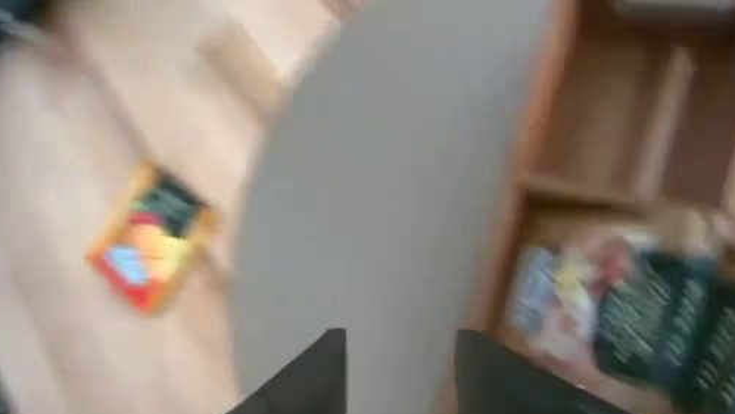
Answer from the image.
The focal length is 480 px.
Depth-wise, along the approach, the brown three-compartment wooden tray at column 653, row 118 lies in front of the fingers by 11.2 centimeters.
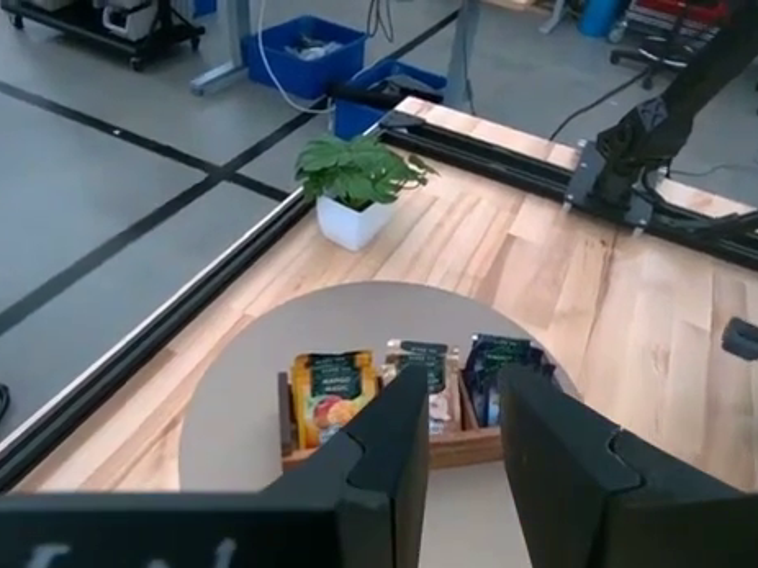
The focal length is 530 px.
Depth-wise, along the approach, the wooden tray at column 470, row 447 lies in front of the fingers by 28.4 centimeters.
